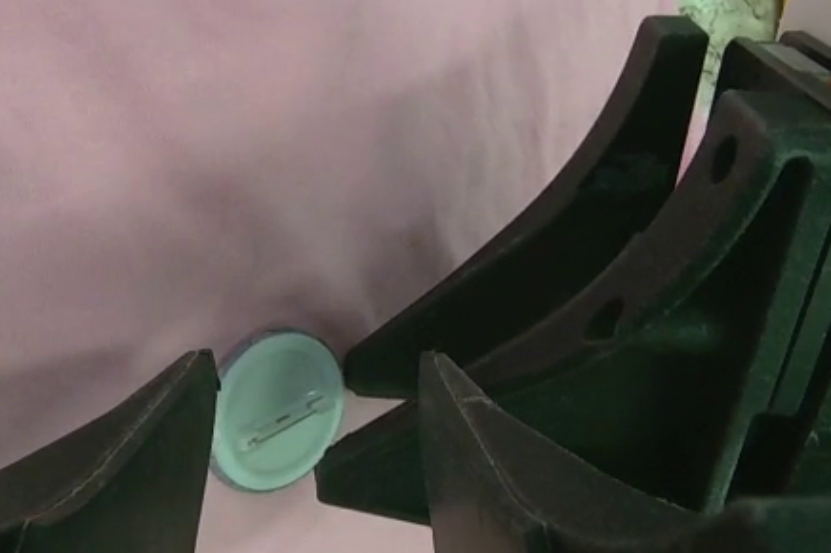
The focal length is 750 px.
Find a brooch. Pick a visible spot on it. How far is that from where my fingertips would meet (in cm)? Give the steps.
Where the fingertips would meet: at (314, 368), depth ≈ 14.9 cm
Brooch: at (277, 410), depth ≈ 19.1 cm
Forward = object depth − fingertip depth = 19.1 − 14.9 = 4.2 cm
Right of the fingertips ≈ -1.1 cm
Down from the fingertips ≈ 1.6 cm
Straight-line distance = √(forward² + right² + down²) = √(4.2² + (-1.1)² + 1.6²) = 4.6 cm
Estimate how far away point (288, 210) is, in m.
0.187
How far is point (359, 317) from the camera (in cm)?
20.8
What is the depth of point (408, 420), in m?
0.158
